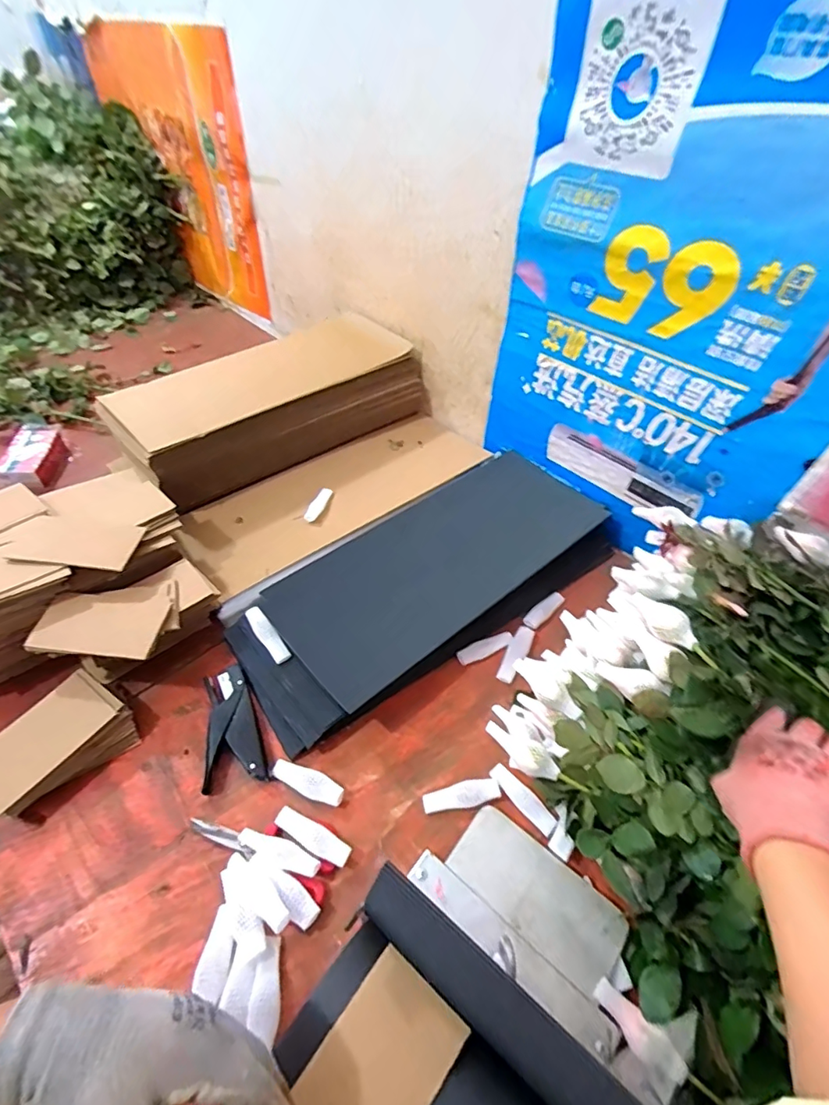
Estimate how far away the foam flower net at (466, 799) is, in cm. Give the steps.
Edges: (422, 806), (499, 787)
Real size ≈ 9.1 cm
Apparent size = √((499 - 422)² + (806 - 787)²) = 79 px
Focal length ≈ 500 px
Distance from the camera = focal length · real size / apparent size = 500 · 9.1 / 79 = 57.6 cm
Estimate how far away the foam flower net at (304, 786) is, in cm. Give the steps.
Edges: (272, 767), (343, 799)
Real size ≈ 9.0 cm
Apparent size = √((343 - 272)² + (799 - 767)²) = 78 px
Distance from the camera = focal length · real size / apparent size = 500 · 9.0 / 78 = 57.7 cm
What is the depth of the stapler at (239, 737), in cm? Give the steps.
Edges: (234, 665), (260, 781)
Real size ≈ 14.5 cm
Apparent size = √((260 - 234)² + (781 - 665)²) = 119 px
Distance from the camera = focal length · real size / apparent size = 500 · 14.5 / 119 = 60.9 cm
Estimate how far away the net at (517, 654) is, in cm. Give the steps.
Edges: (529, 628), (500, 681)
Real size ≈ 8.7 cm
Apparent size = √((529 - 500)² + (681 - 628)²) = 60 px
Distance from the camera = focal length · real size / apparent size = 500 · 8.7 / 60 = 72.5 cm
